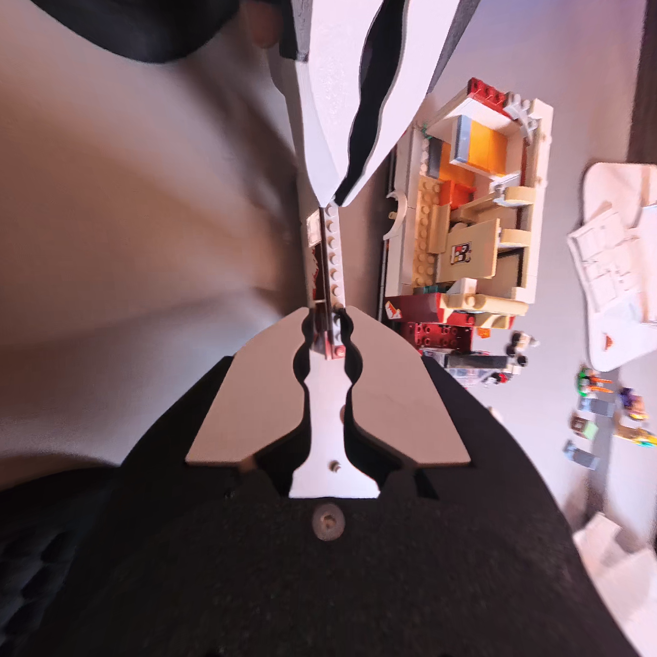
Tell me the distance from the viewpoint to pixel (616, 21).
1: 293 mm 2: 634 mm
1: 293 mm
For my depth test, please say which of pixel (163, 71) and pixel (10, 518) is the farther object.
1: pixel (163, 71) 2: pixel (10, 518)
1: pixel (163, 71)
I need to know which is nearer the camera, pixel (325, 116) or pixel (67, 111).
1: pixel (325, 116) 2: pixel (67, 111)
1: pixel (325, 116)
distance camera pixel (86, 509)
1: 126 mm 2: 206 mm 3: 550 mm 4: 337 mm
1: 126 mm
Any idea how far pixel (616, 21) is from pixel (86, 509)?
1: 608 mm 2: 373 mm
1: 608 mm
